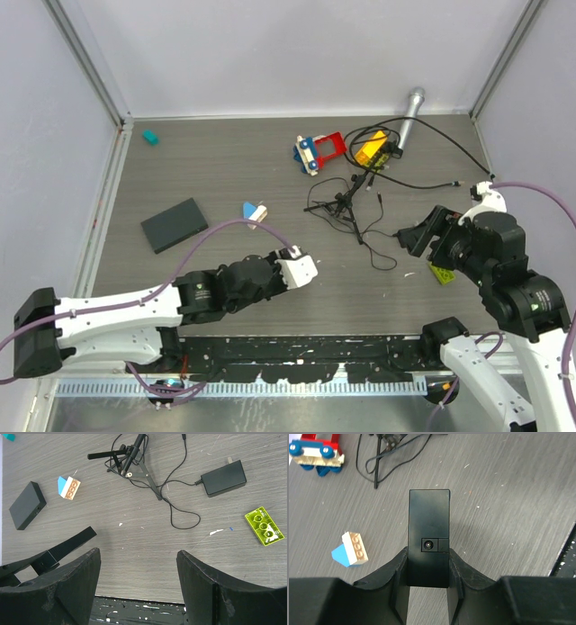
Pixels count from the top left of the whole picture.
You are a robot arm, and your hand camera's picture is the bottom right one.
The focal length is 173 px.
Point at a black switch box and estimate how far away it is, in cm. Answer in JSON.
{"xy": [429, 525], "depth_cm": 11.4}
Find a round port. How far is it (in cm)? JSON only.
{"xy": [427, 545], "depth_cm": 11.4}
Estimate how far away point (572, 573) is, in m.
0.220
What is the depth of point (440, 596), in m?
0.284
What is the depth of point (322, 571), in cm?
39.8
